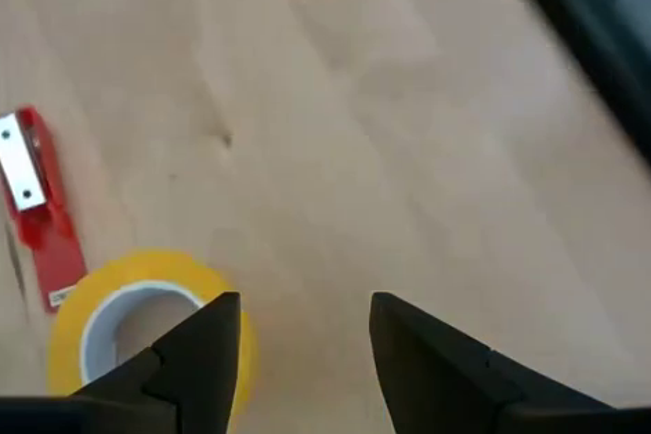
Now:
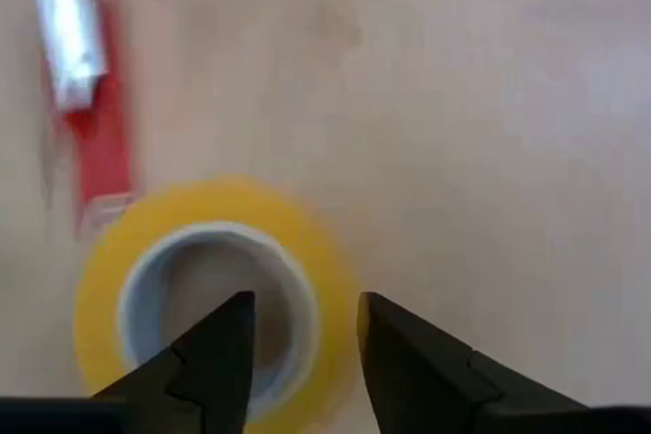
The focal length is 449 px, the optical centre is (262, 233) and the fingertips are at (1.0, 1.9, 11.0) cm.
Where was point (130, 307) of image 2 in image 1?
[90, 357]
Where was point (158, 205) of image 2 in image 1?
[104, 272]
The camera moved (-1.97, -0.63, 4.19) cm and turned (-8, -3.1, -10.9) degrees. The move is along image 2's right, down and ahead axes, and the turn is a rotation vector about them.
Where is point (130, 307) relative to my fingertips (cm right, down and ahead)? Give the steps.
Same point in image 1: (90, 357)
Lens distortion: small
Corrected for the turn = (90, 357) rotated by (8, 3.1, 10.9) degrees = (107, 260)
Shift in y = 260 - 307 = -47 px
Pixels from centre = 260 - 233 = 27 px
Depth = (focal length * move down - pixels from centre * move ahead) / shift = (449 * (-0.63) - 27 * 4.19) / (-47) = (-282.87 - 113.13) / (-47) = -396 / (-47) = 8.4 cm
Right of the camera = (x - centre x) * depth / focal length = (130 - 262) * 8.4 / 449 = -2.5 cm
Down from the camera = (y - centre y) * depth / focal length = (307 - 233) * 8.4 / 449 = 1.4 cm
Offset = (right, down, depth) - fingertips = (-2.5, 1.4, 8.4) - (1.0, 1.9, 11.0) = (-3.5, -0.5, -2.6) cm
Would closing now pinch that exact spot? maybe
